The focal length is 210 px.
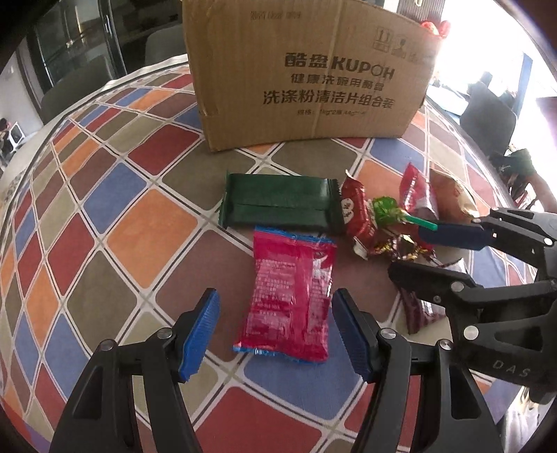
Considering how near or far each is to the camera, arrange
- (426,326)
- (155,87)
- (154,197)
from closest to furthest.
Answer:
(426,326) < (154,197) < (155,87)

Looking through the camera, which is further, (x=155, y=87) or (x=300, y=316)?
(x=155, y=87)

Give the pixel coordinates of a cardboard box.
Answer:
(306, 70)

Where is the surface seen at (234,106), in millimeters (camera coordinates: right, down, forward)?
(-33, -103, 145)

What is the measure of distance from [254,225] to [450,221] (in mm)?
169

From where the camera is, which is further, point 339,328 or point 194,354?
point 339,328

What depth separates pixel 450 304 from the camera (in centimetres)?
7.4

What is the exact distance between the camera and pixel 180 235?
0.149 metres

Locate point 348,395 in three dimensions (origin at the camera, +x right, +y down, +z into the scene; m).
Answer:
(0.046, 0.100, 0.103)

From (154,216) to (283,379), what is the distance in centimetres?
15.4

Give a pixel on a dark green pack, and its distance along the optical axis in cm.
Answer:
[279,206], 15.2 cm

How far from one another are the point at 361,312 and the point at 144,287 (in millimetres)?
139

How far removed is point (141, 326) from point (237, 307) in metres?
0.072

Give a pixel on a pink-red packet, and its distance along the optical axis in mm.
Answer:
(291,296), 117 mm

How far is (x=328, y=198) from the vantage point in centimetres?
15.9

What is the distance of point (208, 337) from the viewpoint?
0.302ft

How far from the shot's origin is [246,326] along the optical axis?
111 mm

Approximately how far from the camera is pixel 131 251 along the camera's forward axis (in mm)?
141

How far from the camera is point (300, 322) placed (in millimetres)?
112

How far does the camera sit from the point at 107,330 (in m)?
0.111
